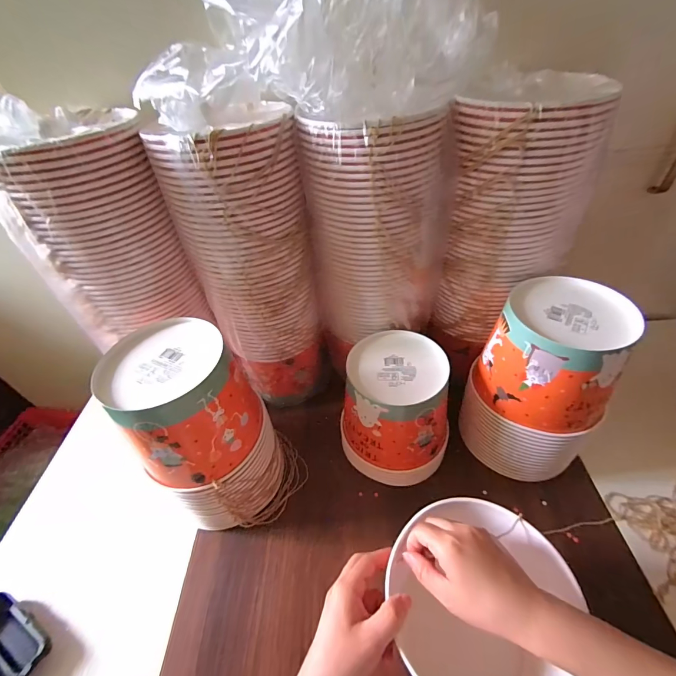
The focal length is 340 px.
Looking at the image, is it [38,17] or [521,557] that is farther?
[38,17]

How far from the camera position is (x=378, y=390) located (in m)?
0.430

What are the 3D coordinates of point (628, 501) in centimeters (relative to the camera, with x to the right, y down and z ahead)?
(39.6, 22.4, 47.1)

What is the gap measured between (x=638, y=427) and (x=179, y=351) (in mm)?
853

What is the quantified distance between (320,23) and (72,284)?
39.2 cm

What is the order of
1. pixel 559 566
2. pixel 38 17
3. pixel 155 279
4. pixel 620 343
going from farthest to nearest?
pixel 38 17 → pixel 155 279 → pixel 620 343 → pixel 559 566

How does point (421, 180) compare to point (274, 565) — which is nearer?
point (421, 180)

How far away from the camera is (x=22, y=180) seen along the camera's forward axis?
0.334m

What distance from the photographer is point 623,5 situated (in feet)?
1.547

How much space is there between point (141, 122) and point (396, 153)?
272mm

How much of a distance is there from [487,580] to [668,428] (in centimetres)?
62.9

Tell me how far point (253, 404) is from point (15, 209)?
0.322 m

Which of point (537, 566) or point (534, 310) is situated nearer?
point (537, 566)

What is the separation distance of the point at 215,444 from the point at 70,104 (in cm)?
58.9

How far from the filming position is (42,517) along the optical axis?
0.542 meters

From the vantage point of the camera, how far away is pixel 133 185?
0.386 m

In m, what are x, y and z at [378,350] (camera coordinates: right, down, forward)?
(0.057, 0.018, 0.480)

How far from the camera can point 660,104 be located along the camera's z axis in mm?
501

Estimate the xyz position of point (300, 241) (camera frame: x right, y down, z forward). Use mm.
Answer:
(-48, -122, 437)

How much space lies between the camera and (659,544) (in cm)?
43.4

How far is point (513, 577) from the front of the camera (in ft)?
0.918

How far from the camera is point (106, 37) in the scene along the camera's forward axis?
57.7cm

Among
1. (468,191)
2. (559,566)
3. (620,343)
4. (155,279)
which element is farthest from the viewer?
(155,279)
